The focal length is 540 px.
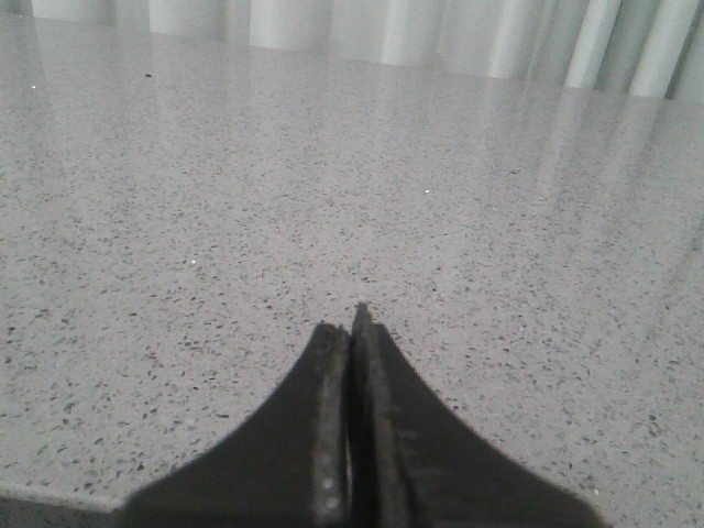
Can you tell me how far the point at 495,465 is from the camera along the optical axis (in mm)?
68

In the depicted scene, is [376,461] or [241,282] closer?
[376,461]

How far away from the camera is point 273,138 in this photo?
41.4 cm

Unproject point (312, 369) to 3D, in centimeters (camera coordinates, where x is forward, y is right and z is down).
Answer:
(9.6, -0.7, 2.3)

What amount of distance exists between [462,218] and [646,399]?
0.486ft

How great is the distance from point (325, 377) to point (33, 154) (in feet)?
1.06

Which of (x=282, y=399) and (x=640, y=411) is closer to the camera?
(x=282, y=399)

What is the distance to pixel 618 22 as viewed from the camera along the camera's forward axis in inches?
26.65

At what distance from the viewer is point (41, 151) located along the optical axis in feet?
1.14

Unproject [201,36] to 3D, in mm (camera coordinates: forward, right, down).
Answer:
(724, -202, -270)

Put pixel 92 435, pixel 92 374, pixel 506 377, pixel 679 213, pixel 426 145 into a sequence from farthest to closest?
pixel 426 145 > pixel 679 213 > pixel 506 377 > pixel 92 374 > pixel 92 435

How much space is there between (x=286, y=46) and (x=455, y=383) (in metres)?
0.61

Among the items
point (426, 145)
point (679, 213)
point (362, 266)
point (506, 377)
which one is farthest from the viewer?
point (426, 145)

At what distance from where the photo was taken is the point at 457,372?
0.21 metres

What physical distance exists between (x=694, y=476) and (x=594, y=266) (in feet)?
0.43

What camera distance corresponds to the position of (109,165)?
13.28 inches

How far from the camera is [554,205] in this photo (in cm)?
35.7

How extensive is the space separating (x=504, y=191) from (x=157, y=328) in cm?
24.8

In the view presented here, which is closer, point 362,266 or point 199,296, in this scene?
point 199,296

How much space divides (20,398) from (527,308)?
202 millimetres

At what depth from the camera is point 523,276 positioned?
0.898ft

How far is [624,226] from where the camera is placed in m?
0.34

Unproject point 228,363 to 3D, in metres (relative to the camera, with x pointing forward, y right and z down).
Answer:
(0.198, -0.046, 0.045)
